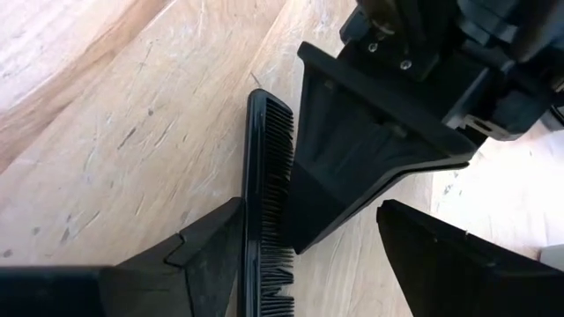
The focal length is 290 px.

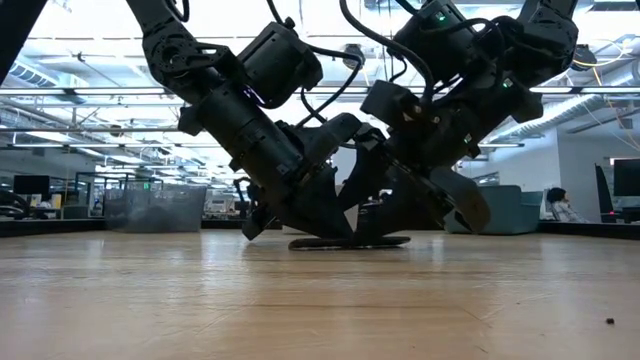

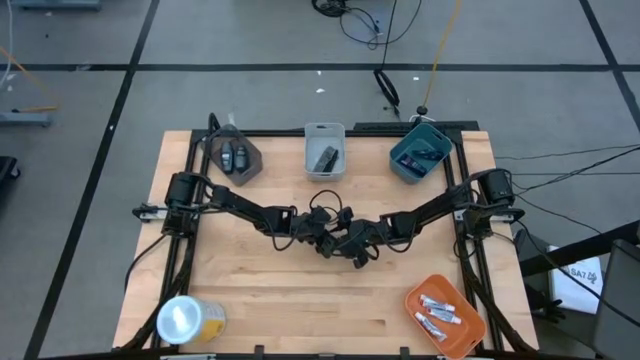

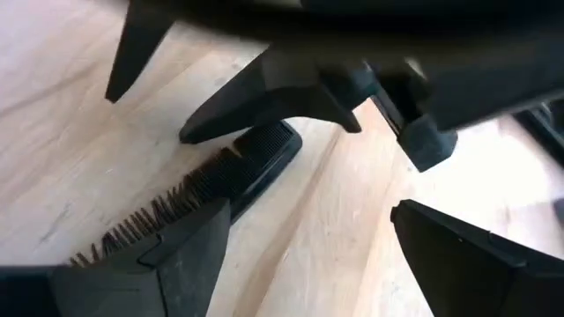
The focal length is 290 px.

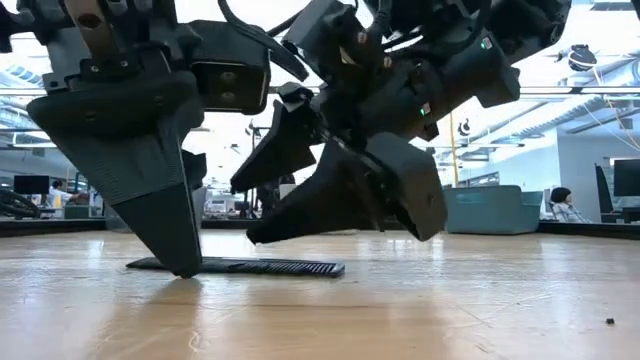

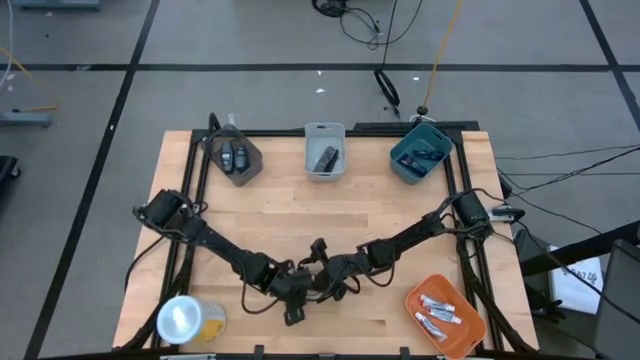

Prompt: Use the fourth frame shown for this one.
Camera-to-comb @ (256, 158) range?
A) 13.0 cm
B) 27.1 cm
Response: A

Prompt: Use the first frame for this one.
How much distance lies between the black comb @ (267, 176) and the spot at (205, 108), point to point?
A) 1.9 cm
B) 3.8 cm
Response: B

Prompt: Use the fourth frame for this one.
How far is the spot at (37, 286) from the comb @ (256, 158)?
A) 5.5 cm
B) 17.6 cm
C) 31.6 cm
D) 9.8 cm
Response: D

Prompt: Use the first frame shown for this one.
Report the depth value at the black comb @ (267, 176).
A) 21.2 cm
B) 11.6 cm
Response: B

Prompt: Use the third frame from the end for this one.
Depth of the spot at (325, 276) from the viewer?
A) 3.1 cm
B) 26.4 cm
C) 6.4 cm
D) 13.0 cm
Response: D

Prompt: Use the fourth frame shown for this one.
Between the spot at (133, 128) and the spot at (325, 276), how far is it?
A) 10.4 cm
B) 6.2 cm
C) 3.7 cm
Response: A

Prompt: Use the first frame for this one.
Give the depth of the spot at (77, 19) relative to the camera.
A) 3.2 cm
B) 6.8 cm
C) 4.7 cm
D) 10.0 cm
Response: D

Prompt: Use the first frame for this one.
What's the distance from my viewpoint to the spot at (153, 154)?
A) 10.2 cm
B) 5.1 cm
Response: A

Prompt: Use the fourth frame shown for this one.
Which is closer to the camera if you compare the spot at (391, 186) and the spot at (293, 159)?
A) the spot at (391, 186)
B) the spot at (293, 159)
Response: B

